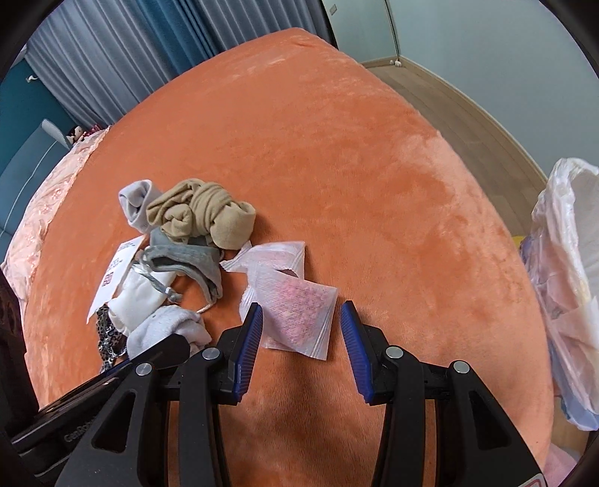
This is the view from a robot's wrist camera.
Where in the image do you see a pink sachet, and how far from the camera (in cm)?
(299, 314), 12.7 cm

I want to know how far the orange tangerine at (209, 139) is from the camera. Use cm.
orange tangerine not found

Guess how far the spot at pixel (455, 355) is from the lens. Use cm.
10.0 cm

